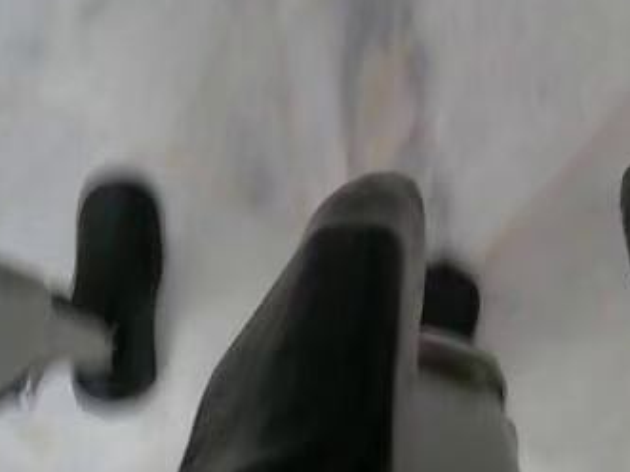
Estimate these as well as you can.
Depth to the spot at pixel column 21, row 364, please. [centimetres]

46.7 cm.

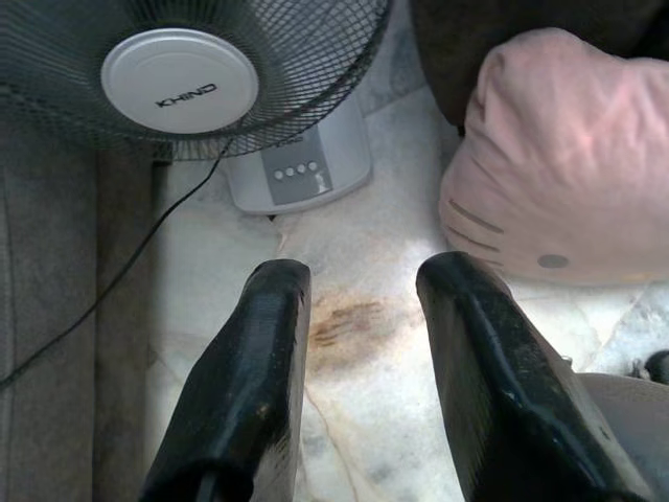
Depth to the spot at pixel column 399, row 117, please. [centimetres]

66.6 cm.

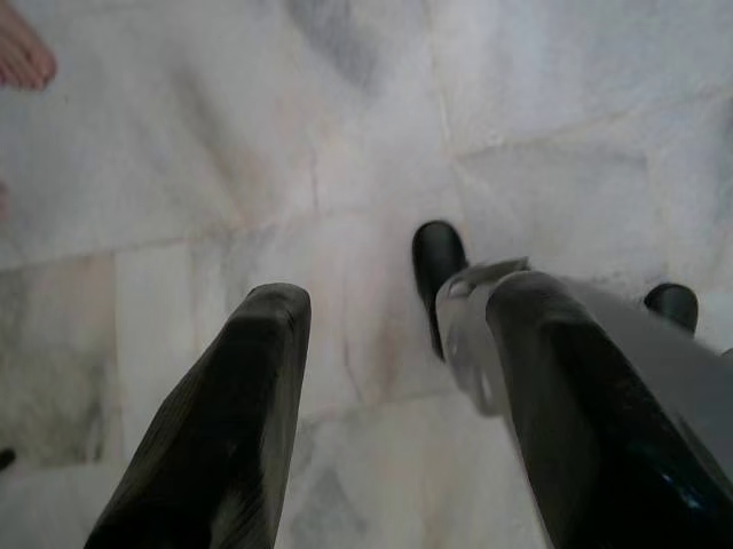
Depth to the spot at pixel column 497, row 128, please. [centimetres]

61.6 cm.

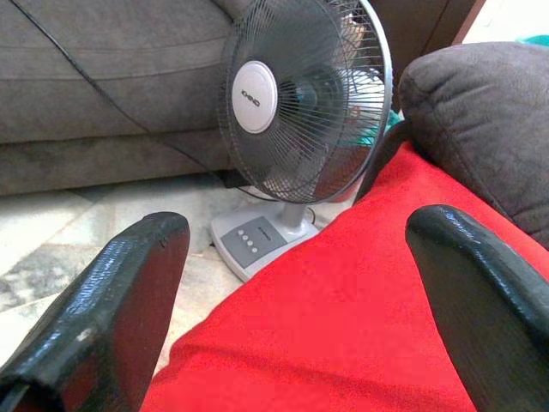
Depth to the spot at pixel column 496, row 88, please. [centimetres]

30.0 cm.

